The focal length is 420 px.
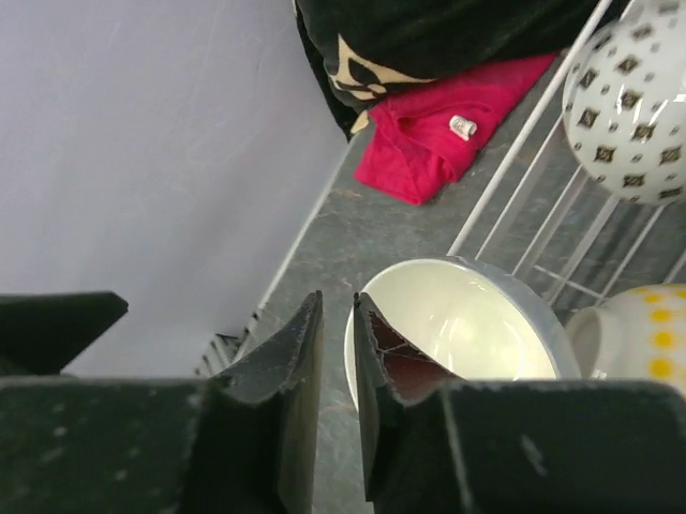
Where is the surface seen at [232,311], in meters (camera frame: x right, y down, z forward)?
(-0.189, 0.090, 0.713)

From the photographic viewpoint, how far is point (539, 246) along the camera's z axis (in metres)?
0.35

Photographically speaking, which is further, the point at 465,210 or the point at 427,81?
the point at 427,81

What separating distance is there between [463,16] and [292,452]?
0.40 m

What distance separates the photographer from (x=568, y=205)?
34.2 centimetres

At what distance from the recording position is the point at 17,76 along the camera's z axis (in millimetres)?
444

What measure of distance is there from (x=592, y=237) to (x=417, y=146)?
0.704 feet

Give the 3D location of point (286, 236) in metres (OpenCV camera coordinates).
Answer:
(-0.094, -0.037, 0.705)

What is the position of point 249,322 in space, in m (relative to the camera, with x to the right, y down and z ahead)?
(-0.155, 0.107, 0.693)

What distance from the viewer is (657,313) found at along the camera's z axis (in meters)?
0.18

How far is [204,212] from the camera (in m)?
0.61

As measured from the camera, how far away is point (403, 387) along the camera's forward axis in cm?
6.9

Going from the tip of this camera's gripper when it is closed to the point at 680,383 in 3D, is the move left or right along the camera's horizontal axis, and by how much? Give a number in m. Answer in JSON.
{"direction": "right", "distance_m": 0.132}

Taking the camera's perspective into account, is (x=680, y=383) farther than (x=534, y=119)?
No

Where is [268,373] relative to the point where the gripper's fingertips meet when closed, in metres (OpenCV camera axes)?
(-0.012, 0.005, -0.071)

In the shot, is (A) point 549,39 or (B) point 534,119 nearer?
(B) point 534,119

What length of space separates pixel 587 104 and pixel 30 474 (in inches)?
10.78

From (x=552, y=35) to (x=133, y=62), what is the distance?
1.489ft

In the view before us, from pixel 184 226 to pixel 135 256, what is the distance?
0.08 metres

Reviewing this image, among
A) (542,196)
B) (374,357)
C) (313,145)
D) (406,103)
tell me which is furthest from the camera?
(313,145)

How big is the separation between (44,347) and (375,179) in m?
0.39

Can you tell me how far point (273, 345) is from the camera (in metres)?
0.10

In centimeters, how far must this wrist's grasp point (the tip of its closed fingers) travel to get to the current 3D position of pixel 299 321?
4.0

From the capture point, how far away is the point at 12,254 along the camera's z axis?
509mm

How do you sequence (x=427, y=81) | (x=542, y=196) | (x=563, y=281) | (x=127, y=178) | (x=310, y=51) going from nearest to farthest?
(x=563, y=281)
(x=542, y=196)
(x=427, y=81)
(x=127, y=178)
(x=310, y=51)

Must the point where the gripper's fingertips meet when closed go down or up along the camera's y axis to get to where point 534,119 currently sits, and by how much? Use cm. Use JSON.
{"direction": "up", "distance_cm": 9.6}

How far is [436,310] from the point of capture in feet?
0.71
